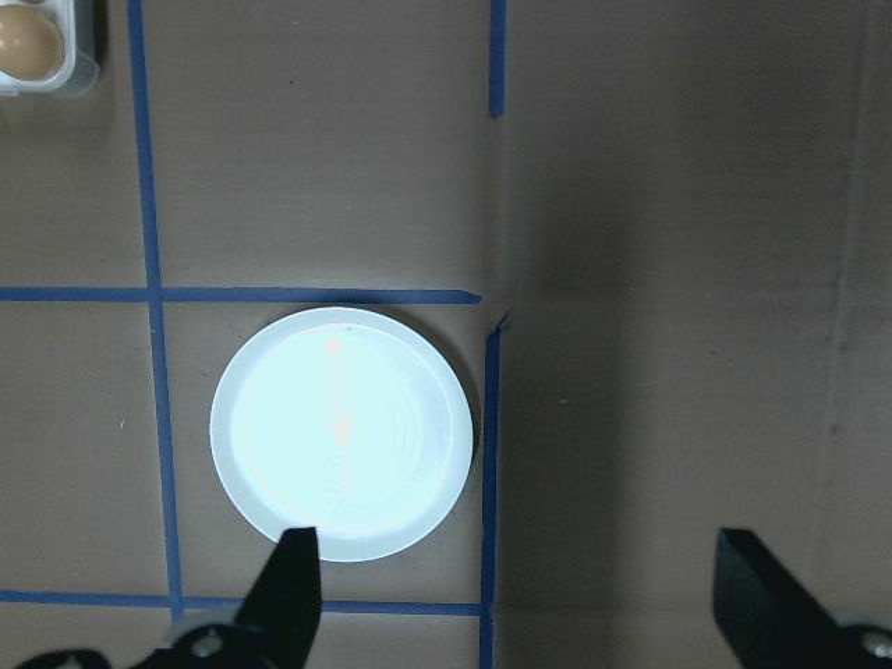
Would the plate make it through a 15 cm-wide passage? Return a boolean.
false
